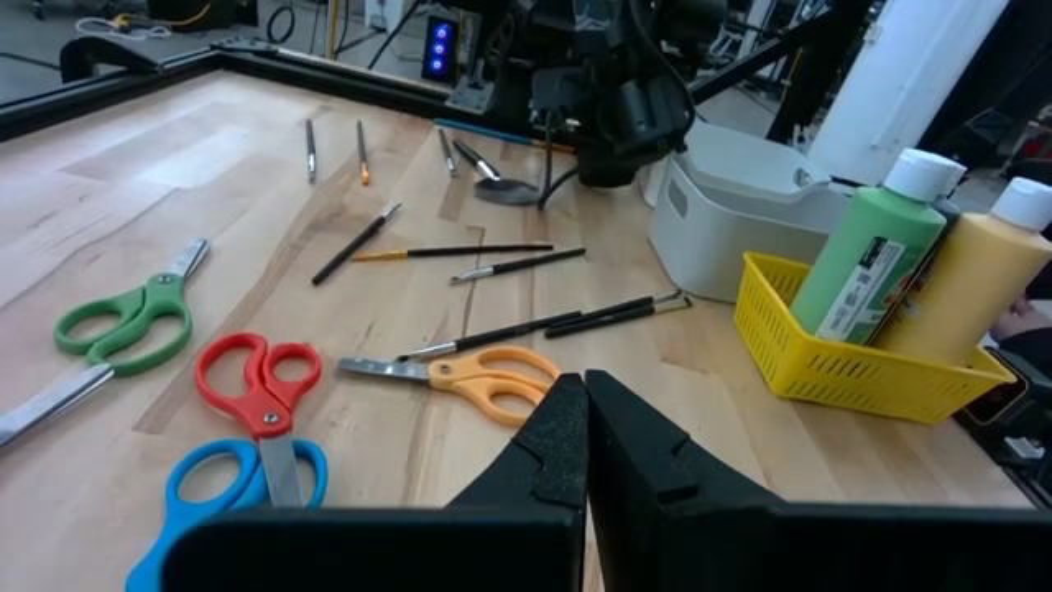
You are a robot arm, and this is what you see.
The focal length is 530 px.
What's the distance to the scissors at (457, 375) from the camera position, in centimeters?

Roughly 29.2 cm.

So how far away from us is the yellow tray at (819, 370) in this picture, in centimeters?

Approximately 33.2 cm.

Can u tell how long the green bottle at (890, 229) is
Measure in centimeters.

11.9 cm.

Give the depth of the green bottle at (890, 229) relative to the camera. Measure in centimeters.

Roughly 29.9 cm.

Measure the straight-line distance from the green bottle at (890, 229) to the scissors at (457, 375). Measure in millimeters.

Straight line: 257 mm.

